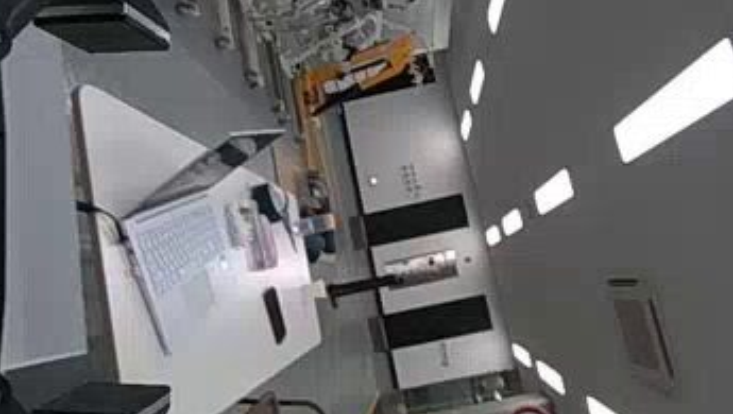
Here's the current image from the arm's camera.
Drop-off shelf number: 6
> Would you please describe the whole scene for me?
The photo shows an indoor workspace, turned on its side, with a white table holding an open device and several small items. Behind it are pale wall panels with dark sections between them, along with some orange and metallic equipment. Bright rectangular lights are set into a grey ceiling.
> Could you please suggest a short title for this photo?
Sideways View of an Indoor Workspace
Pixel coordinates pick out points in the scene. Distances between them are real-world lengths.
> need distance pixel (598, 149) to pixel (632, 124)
60 cm
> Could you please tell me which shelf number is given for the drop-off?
The drop-off shelf number is 6.
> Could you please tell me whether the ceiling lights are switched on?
Yes, they are on.
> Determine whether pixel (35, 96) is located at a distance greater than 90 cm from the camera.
no
